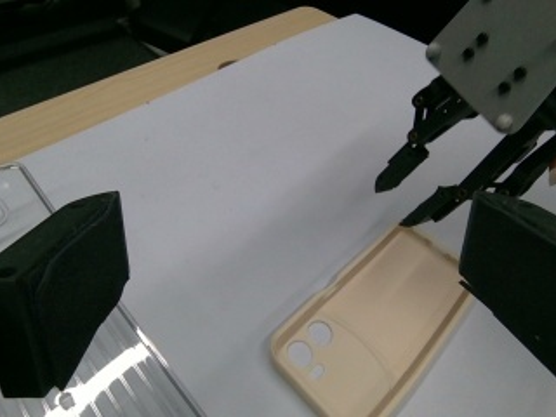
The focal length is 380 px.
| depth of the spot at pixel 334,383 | 9.5 in. |
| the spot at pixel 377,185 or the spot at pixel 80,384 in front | The spot at pixel 80,384. |
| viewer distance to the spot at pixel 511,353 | 10.6 in. |
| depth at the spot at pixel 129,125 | 14.8 in. |
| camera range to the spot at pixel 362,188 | 14.1 in. |
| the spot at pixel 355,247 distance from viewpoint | 12.4 in. |
